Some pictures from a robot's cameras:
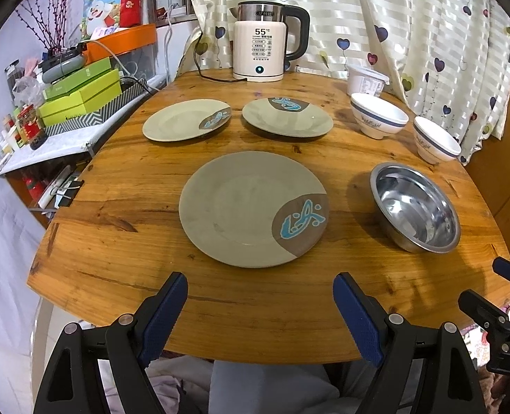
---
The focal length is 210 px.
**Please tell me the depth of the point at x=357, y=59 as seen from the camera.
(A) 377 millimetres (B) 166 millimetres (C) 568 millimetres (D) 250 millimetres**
C

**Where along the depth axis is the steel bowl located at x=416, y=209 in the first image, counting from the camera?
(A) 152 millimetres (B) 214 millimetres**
B

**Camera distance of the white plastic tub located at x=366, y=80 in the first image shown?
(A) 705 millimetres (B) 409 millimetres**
B

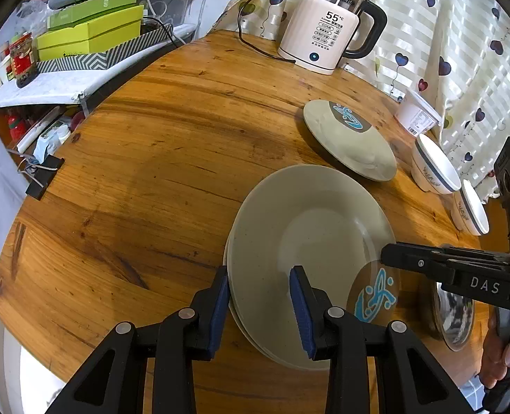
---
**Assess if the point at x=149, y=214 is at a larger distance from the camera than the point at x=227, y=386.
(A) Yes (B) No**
A

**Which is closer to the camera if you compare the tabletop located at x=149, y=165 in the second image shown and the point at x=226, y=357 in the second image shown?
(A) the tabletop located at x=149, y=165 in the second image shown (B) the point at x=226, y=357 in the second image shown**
B

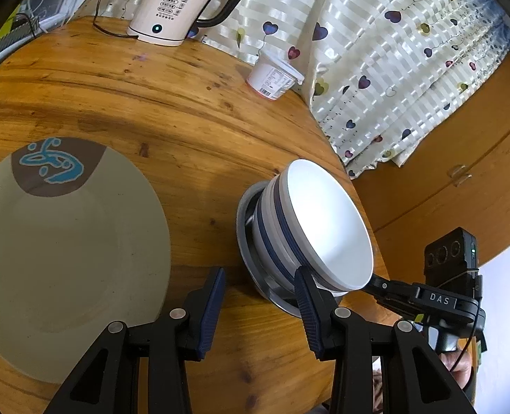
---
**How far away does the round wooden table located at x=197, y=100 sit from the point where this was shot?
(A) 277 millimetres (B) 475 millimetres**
A

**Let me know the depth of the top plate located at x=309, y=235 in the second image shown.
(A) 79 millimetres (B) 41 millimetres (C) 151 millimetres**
C

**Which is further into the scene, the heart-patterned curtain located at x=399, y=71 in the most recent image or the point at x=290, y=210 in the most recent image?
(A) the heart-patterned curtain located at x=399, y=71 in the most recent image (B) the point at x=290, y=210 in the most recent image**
A

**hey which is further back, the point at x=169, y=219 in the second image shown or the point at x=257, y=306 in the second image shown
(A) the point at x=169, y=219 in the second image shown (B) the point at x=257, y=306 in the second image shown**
A

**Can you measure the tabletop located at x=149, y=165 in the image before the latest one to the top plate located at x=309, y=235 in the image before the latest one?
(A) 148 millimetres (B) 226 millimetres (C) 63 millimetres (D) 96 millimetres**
A

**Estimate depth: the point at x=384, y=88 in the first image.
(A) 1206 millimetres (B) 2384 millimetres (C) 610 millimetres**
C

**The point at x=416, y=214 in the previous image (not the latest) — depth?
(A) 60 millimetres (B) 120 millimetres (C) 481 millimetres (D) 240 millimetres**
D

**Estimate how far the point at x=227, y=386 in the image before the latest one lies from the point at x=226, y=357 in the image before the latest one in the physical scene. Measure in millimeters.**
23 millimetres

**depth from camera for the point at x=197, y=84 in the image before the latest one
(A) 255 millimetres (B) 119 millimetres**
A

